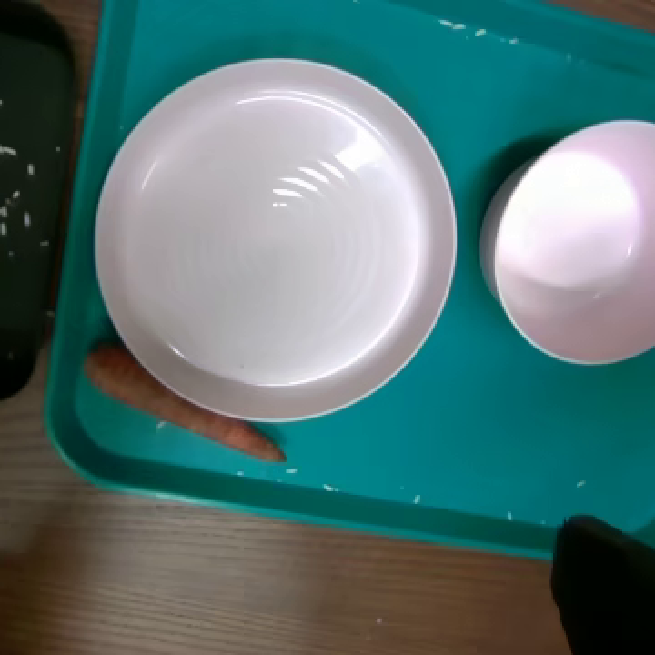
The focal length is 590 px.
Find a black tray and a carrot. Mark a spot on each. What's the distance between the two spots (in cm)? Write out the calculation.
Black tray: pixel (0, 44), depth ≈ 28.7 cm
Carrot: pixel (117, 373), depth ≈ 31.3 cm
Gap in the image plane ≈ 17.1 cm
Depth gap = 31.3 - 28.7 = 2.6 cm
Total distance = sqrt(gap in the image plane^2 + depth gap^2) = sqrt(17.1^2 + 2.6^2) = 17.3 cm
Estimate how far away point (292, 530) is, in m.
0.374
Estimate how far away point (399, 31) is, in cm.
30.3
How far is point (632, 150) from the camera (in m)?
0.298
